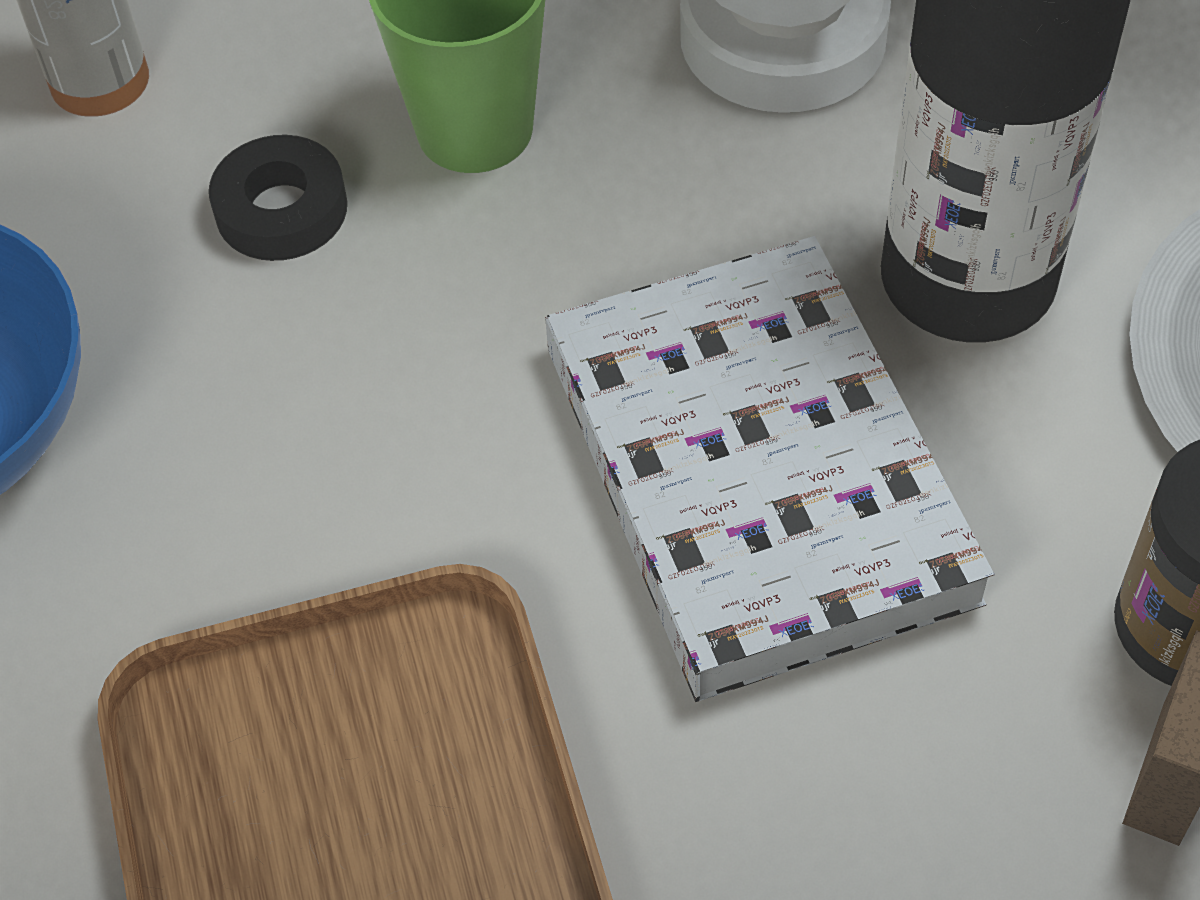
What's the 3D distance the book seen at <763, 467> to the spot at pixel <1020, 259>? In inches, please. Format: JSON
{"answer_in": 6.1}

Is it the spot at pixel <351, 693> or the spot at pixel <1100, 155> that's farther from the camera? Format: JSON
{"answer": "spot at pixel <1100, 155>"}

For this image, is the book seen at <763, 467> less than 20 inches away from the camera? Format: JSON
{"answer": false}

